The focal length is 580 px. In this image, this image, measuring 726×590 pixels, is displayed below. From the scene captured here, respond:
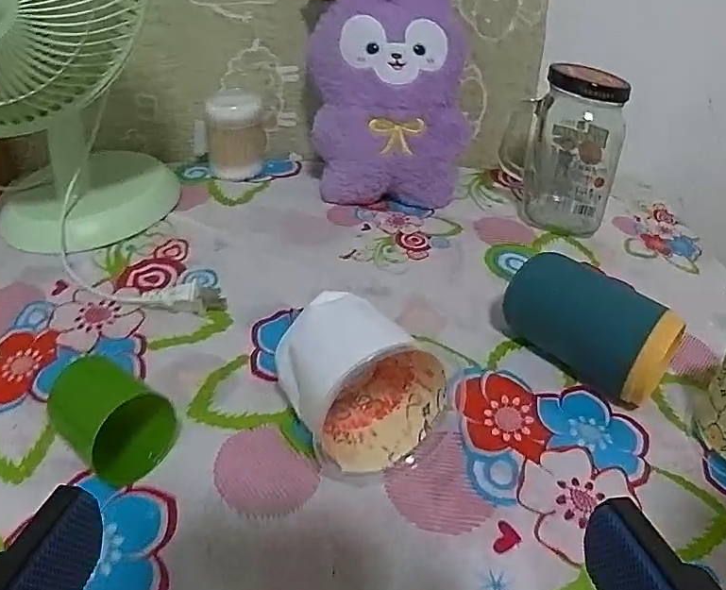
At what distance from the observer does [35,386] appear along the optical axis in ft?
1.014

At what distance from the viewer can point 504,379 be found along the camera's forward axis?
338mm

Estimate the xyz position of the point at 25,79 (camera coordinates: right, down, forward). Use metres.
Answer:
(-0.219, -0.145, 0.316)

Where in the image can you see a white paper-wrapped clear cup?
[366,396]

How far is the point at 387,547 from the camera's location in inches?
9.72

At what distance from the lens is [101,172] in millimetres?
500

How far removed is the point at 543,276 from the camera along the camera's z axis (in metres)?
0.352

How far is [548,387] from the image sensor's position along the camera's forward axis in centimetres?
34.0

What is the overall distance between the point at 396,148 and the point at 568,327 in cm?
22.2

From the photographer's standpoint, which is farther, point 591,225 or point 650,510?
point 591,225

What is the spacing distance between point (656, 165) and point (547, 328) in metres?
0.413

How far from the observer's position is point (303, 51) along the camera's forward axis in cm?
52.8

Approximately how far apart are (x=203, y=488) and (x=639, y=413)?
0.257 metres

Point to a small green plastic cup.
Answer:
[113, 421]

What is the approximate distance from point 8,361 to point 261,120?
32.1 cm

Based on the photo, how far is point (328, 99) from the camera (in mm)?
487

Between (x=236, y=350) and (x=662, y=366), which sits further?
(x=236, y=350)

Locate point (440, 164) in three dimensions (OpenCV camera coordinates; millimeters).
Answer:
(67, -113, 492)
